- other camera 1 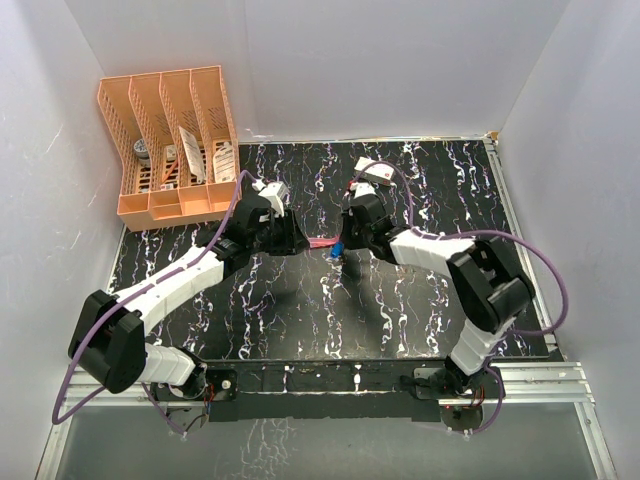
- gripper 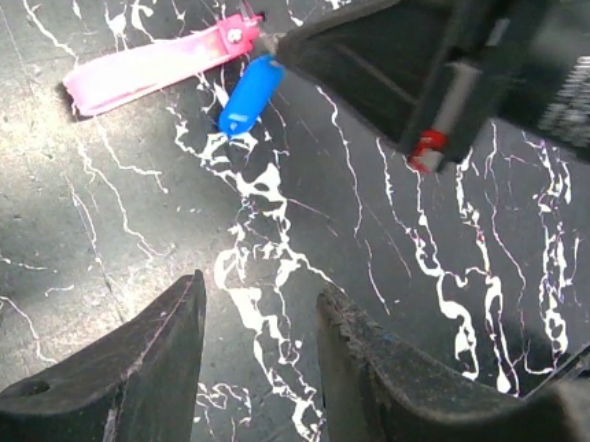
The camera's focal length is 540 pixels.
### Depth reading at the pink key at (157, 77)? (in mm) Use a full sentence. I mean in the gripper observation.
Measured from the camera, the pink key at (157, 77) is 266 mm away.

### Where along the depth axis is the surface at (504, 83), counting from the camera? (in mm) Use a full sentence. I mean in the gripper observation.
The estimated depth of the surface at (504, 83) from the camera is 179 mm.

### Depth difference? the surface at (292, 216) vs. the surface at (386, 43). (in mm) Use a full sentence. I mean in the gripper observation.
The distance from the camera to the surface at (292, 216) exceeds that to the surface at (386, 43) by 97 mm.

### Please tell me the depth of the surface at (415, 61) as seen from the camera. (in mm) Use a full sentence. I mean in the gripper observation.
The distance from the camera to the surface at (415, 61) is 213 mm.

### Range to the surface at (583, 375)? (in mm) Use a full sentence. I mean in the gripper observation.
In camera coordinates, the surface at (583, 375) has a depth of 475 mm.

